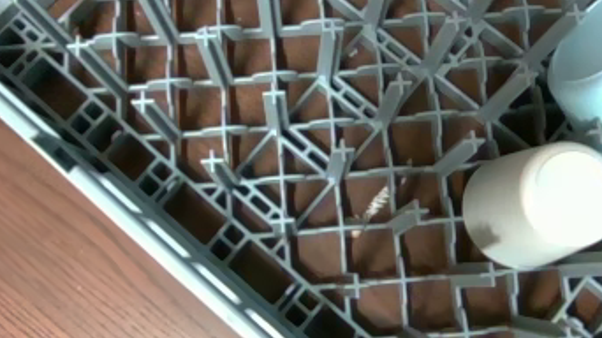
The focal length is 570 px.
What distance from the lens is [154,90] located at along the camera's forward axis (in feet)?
1.348

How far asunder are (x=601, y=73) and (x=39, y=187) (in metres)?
0.378

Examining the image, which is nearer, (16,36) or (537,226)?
(537,226)

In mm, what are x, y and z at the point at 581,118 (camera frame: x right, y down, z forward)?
(171, -31, 344)

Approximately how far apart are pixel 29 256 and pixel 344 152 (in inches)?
9.17

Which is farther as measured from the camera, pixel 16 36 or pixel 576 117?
pixel 16 36

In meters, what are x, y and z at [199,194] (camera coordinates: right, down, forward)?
(-0.069, 0.017, 0.395)

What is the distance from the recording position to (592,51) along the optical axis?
33.9 centimetres

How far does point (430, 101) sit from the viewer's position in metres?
0.410

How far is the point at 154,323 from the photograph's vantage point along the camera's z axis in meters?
0.395

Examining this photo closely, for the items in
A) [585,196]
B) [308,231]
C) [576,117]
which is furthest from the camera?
[308,231]

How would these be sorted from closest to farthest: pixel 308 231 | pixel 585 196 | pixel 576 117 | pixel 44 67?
pixel 585 196 → pixel 576 117 → pixel 308 231 → pixel 44 67

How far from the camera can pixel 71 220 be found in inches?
16.11

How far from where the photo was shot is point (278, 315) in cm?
37.5

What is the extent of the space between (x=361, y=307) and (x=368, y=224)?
0.056 metres

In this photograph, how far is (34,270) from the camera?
403mm

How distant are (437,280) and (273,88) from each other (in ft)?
0.572

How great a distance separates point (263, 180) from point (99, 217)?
121 mm

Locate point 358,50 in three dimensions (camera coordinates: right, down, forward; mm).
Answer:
(42, -87, 419)

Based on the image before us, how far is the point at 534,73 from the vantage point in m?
0.395

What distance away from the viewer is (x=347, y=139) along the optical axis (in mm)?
404

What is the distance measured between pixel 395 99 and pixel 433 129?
0.120 feet

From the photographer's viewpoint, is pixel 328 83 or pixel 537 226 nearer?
pixel 537 226
